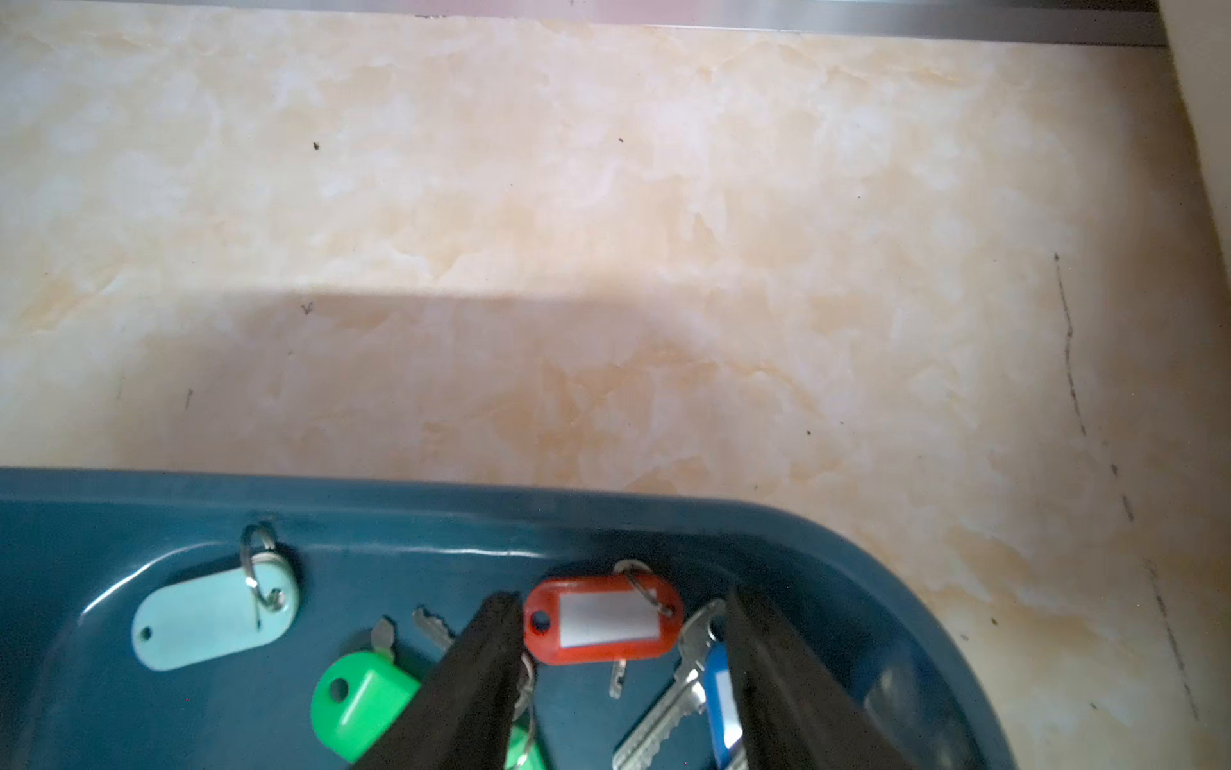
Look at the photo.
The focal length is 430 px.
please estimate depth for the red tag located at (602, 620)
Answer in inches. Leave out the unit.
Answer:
4.9
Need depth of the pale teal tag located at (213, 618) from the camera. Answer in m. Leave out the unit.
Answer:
0.129
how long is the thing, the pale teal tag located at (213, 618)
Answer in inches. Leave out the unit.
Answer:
1.9
